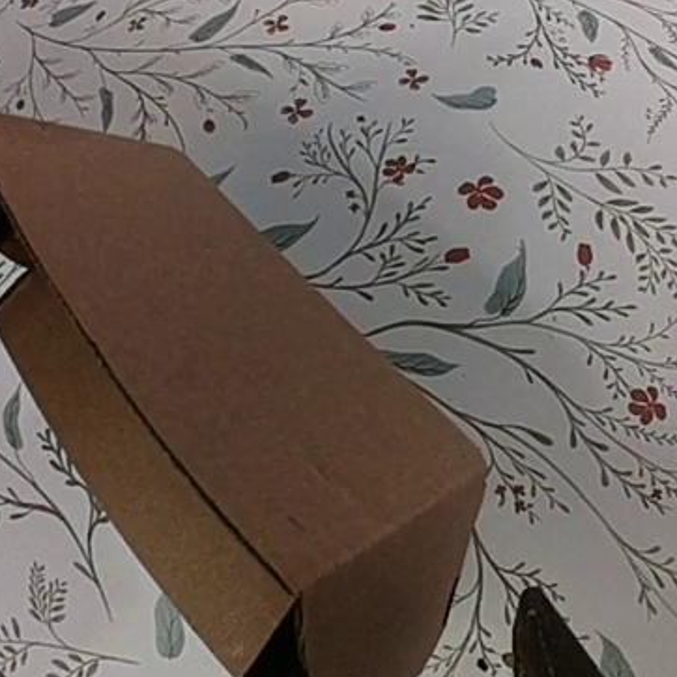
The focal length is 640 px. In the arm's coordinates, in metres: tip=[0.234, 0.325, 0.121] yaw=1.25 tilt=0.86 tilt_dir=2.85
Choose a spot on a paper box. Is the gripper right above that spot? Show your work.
Paper box: at (277, 475)
Going straight down, the gripper lands at: (417, 618)
Error right in the image ≈ -0.016 m
Error up in the image ≈ 0.020 m
Image right, in the arm's axes = (cos(yaw), sin(yaw)) = (cos(1.25), sin(1.25)) = (0.315, 0.949)
Image up, in the arm's axes = (-sin(yaw), cos(yaw)) = (-0.949, 0.315)
Move = error right × image right + error up × image up = -0.016 × (0.315, 0.949) + 0.020 × (-0.949, 0.315) = (-0.024, -0.009) m
Goal = tip + move = (0.234, 0.325) + (-0.024, -0.009) = (0.210, 0.316) m
Distance to move = √((-0.024)² + (-0.009)²) = 0.026 m
Lined up (within 0.02 m)? 0.026 ≥ 0.02, so no
